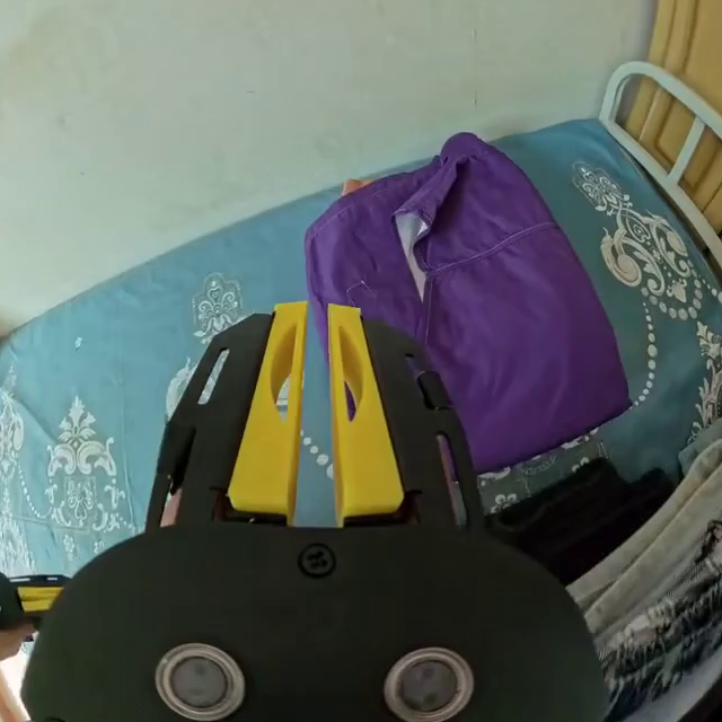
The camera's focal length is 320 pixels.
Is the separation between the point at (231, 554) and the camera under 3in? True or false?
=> true
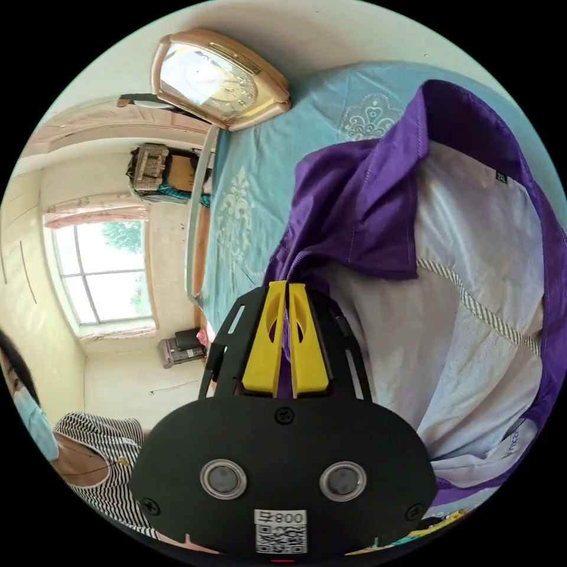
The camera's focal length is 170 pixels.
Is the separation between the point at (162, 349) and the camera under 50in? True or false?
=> false
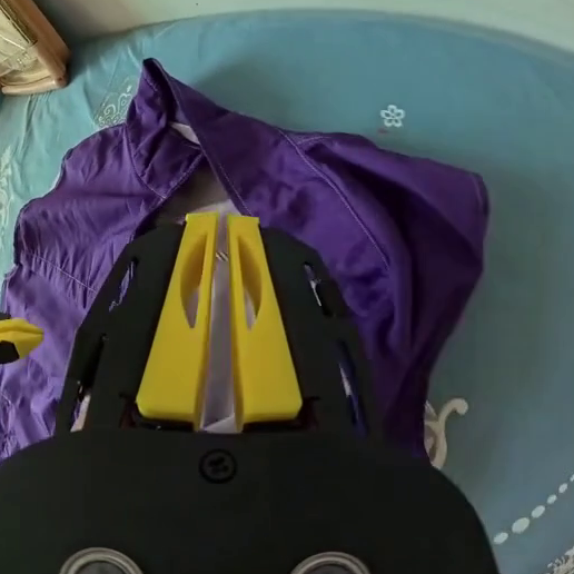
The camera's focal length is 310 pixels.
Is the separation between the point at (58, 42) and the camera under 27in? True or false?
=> true
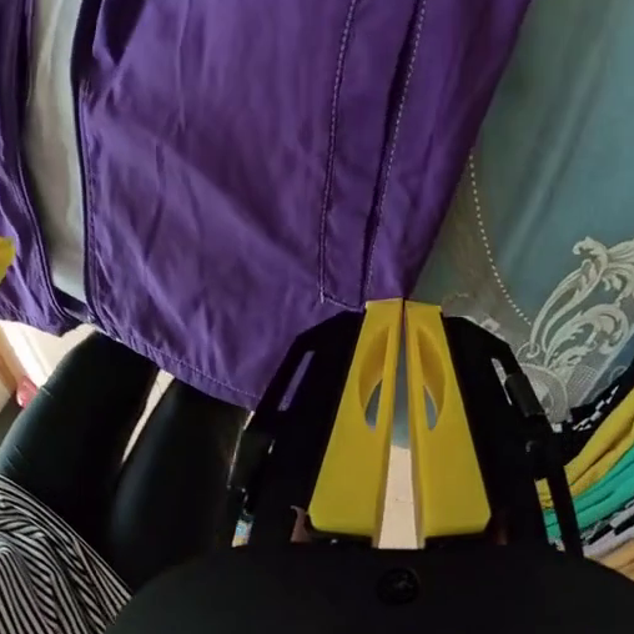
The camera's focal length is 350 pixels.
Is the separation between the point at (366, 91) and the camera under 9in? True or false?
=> true
